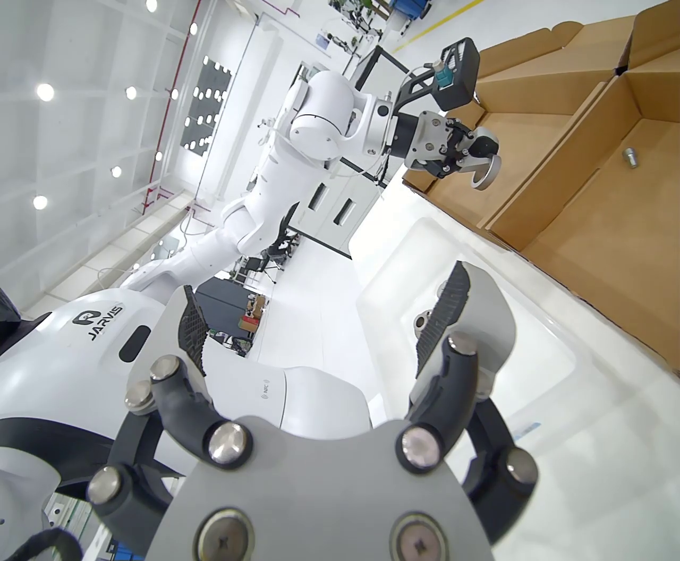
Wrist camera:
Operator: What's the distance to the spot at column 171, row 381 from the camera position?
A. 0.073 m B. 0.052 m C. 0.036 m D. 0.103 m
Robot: A.
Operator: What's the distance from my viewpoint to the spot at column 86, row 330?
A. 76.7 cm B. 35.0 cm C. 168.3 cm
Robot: B.
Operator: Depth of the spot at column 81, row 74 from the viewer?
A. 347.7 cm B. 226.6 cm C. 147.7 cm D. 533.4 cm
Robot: A.
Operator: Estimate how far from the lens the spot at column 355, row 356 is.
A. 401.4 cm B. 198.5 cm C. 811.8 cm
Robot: B.
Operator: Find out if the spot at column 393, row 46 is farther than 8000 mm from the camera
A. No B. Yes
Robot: A.
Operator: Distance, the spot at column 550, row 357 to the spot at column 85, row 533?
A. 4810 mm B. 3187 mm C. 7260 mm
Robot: A.
